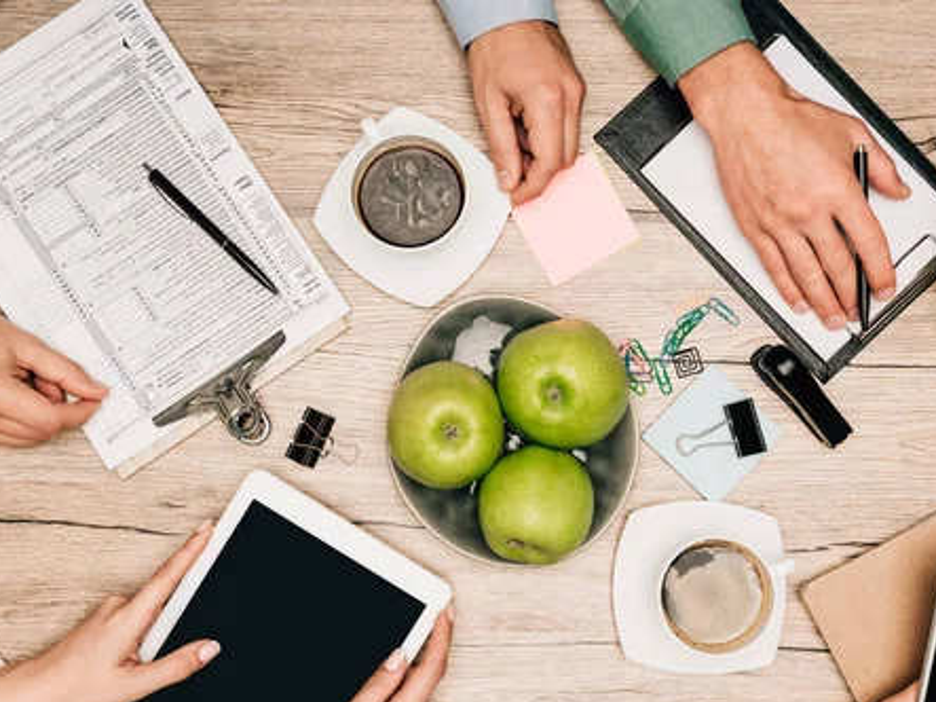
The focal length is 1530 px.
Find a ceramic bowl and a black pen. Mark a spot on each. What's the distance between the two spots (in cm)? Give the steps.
Ceramic bowl: pixel (463, 502), depth ≈ 105.8 cm
Black pen: pixel (858, 261), depth ≈ 108.1 cm
Difference in the image plane ≈ 32.6 cm
Depth difference = 108.1 − 105.8 = 2.3 cm
Straight-line distance = √(difference in the image plane² + depth difference²) = √(32.6² + 2.3²) = 32.7 cm
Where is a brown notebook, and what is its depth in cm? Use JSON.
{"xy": [896, 652], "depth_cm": 109.2}
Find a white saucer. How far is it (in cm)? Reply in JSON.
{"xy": [434, 256], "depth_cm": 108.9}
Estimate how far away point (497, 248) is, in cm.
109.7
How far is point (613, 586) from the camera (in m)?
1.088
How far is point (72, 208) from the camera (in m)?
1.091
